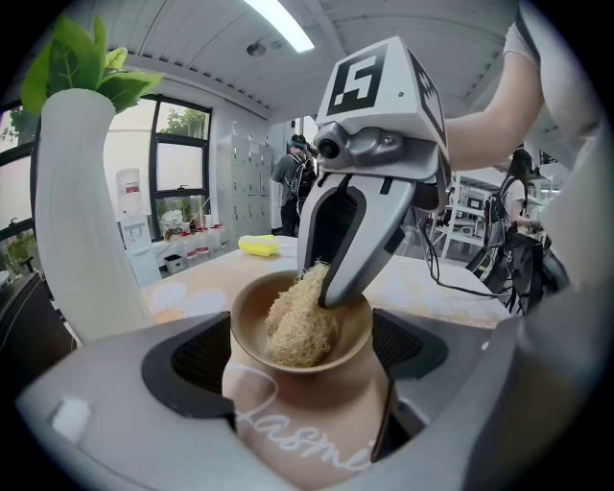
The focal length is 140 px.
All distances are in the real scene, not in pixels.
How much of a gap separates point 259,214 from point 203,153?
1.52 metres

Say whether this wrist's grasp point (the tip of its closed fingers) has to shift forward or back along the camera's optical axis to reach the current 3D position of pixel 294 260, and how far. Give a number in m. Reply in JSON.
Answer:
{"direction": "forward", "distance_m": 0.210}

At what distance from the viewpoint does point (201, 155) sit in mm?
2030

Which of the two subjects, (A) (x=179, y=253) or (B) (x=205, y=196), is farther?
(B) (x=205, y=196)

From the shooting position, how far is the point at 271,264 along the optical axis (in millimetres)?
297

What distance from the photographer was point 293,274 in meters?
0.17

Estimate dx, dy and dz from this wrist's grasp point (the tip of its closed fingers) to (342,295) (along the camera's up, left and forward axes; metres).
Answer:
(0.013, -0.022, -0.007)

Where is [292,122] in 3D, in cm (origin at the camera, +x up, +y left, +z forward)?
(354.3, 30.7, 353.4)

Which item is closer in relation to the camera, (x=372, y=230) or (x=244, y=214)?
(x=372, y=230)

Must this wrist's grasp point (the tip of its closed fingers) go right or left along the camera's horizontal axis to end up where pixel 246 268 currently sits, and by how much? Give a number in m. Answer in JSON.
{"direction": "left", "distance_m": 0.121}

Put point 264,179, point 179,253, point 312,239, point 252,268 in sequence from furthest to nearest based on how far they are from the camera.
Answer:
point 264,179, point 179,253, point 252,268, point 312,239

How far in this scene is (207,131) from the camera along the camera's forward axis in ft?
6.34

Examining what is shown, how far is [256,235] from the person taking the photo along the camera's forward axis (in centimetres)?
264.5

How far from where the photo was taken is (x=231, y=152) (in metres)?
1.83

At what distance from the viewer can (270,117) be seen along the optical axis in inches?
106.57

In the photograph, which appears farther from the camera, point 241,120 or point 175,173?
point 241,120

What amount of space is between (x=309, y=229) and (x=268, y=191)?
111.59 inches

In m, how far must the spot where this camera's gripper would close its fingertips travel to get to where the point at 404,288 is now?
0.21

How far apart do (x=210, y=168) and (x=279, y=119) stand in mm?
1940

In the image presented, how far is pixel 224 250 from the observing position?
7.543 feet

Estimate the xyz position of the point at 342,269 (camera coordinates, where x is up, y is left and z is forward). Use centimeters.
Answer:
(-2.1, -3.0, 10.4)

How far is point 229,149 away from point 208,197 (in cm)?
99.8

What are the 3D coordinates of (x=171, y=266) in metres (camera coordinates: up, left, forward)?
(-0.316, 1.718, 1.493)

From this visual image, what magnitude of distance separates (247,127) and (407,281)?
11.531 feet

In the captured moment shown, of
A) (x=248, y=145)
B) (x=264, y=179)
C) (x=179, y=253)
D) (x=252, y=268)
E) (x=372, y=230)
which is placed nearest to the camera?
(x=372, y=230)

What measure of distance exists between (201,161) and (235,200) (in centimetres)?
108.1

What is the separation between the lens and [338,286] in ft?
0.34
